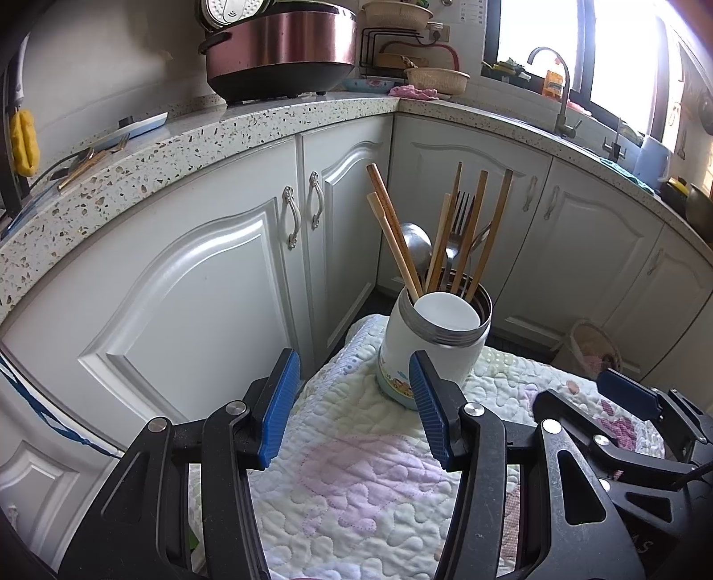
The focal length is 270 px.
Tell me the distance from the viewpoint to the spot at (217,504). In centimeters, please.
Looks like 4.4 centimeters.
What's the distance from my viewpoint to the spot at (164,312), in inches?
It's roughly 9.8 inches from the lens.
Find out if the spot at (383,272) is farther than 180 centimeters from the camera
No
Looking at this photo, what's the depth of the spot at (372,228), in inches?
Close to 32.7 inches.
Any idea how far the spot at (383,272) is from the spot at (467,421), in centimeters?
I get 98.0 centimeters.
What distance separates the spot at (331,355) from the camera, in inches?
Somewhere near 34.3 inches.
